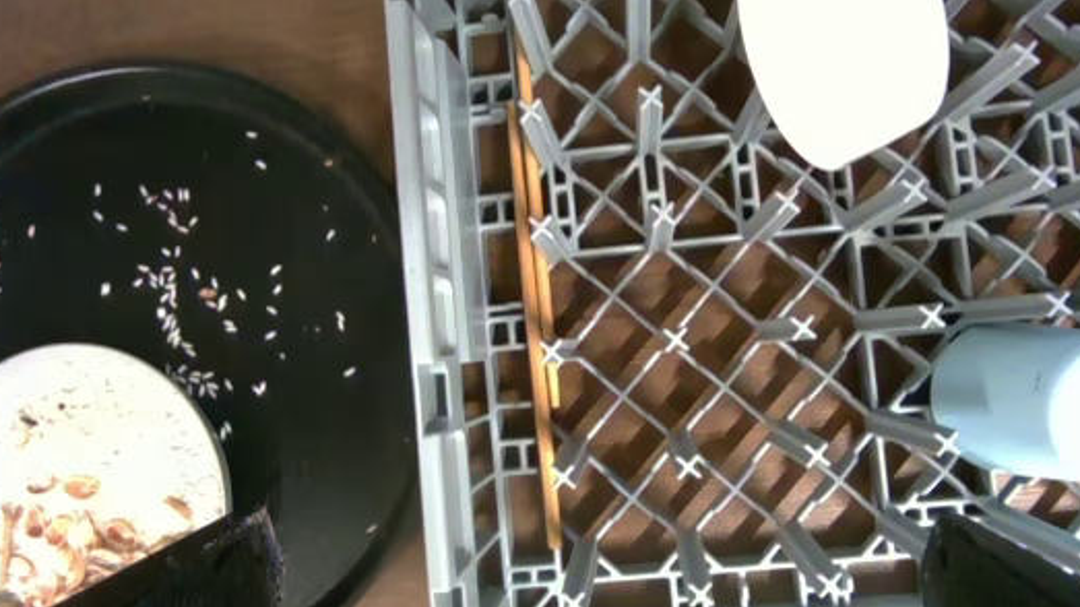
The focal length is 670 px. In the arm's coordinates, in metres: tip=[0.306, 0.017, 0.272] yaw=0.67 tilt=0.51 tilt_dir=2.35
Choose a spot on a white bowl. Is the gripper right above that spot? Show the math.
White bowl: pixel (52, 366)
Where the gripper would land: (624, 405)
Gap right in the picture ≈ -0.332 m
Gap up in the picture ≈ 0.019 m
Picture right, in the arm's axes = (cos(yaw), sin(yaw)) = (cos(0.67), sin(0.67)) = (0.784, 0.621)
Picture up, in the arm's axes = (-sin(yaw), cos(yaw)) = (-0.621, 0.784)
Move = gap right × picture right + gap up × picture up = -0.332 × (0.784, 0.621) + 0.019 × (-0.621, 0.784) = (-0.272, -0.191) m
New position = tip + move = (0.306, 0.017) + (-0.272, -0.191) = (0.034, -0.174) m
Length of the move = √((-0.272)² + (-0.191)²) = 0.332 m
Lined up (within 0.02 m)? 0.332 ≥ 0.02, so no
